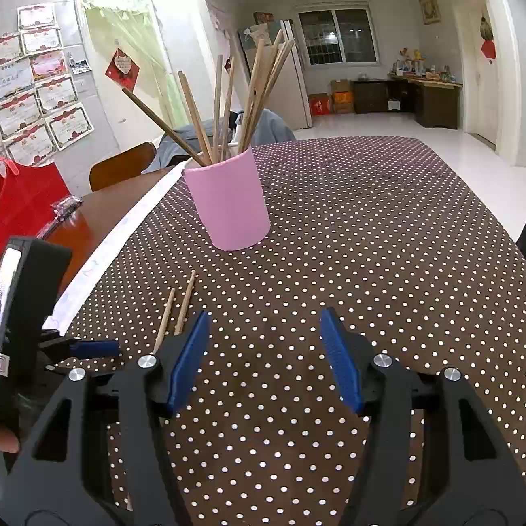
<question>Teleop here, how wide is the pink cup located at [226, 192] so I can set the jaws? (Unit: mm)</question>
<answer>Looks like 76 millimeters.</answer>
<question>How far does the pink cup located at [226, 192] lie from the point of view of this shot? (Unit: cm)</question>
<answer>The depth is 24.5 centimeters.</answer>
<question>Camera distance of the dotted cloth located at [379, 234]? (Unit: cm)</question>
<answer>I'd estimate 26.4 centimeters.</answer>
